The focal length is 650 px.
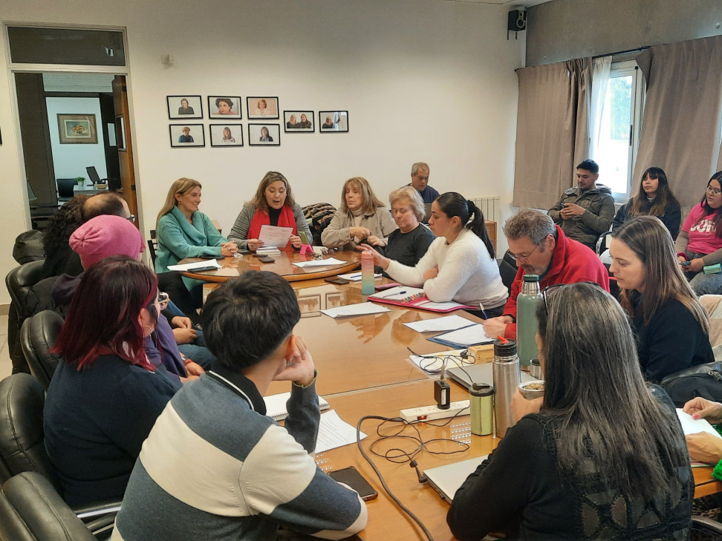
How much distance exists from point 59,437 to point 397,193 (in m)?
2.94

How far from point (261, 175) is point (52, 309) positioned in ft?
12.7

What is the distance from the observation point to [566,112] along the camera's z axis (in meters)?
6.82

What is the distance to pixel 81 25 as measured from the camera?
607 centimetres

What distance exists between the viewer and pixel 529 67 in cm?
755

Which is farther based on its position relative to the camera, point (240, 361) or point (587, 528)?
point (240, 361)

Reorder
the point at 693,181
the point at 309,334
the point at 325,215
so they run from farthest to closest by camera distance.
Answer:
the point at 325,215 → the point at 693,181 → the point at 309,334

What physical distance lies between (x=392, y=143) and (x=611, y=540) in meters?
6.44

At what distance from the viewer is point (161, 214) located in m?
4.99

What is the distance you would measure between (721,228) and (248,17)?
15.8 ft

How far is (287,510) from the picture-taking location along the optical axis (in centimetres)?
127

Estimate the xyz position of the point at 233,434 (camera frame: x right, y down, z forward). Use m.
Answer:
(-0.24, 0.31, 1.24)

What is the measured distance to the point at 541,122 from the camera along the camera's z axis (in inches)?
287

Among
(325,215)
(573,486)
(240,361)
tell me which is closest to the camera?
(573,486)

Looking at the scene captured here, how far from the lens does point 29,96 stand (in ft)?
27.4

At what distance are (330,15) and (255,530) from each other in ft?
21.0

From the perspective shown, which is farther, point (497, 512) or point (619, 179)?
point (619, 179)

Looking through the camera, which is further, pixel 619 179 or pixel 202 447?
pixel 619 179

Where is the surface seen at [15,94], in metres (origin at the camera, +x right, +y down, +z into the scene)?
(-3.07, -1.57, 6.01)

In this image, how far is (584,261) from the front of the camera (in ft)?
9.44

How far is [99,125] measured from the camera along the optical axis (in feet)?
36.9

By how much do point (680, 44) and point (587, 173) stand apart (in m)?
1.36

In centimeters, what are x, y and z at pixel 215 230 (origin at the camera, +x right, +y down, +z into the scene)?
(-117, -32, 533)
